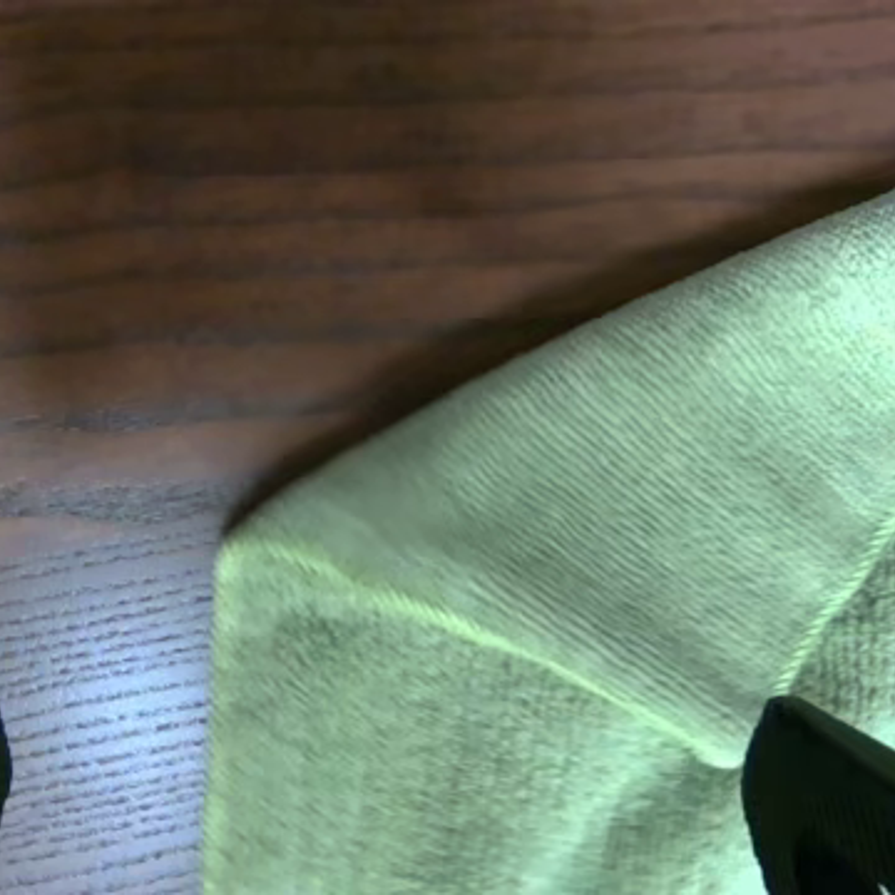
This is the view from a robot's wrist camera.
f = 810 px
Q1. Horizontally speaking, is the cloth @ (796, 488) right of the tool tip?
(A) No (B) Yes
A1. B

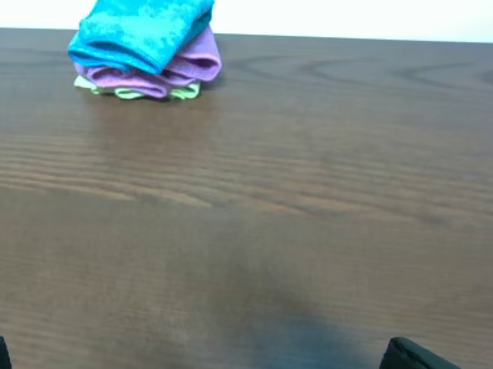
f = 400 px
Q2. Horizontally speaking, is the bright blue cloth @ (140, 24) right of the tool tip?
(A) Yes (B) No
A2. B

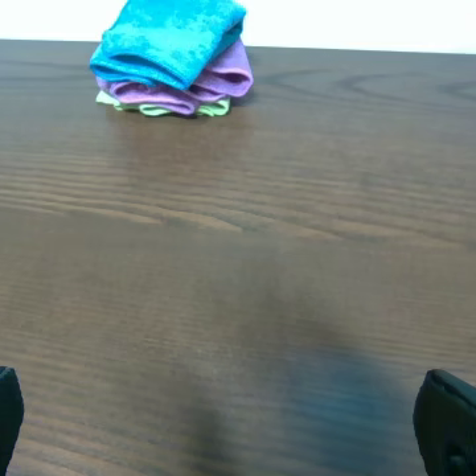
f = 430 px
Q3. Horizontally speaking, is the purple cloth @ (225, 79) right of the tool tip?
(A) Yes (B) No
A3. A

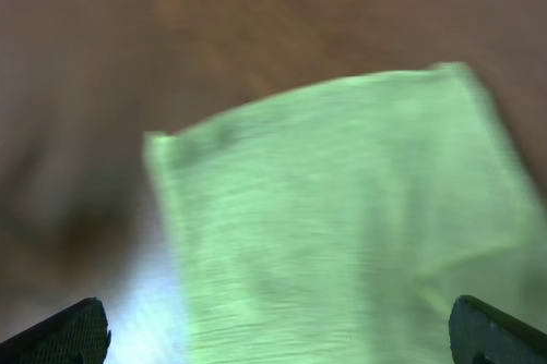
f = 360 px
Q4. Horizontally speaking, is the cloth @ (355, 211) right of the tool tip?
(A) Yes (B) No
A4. A

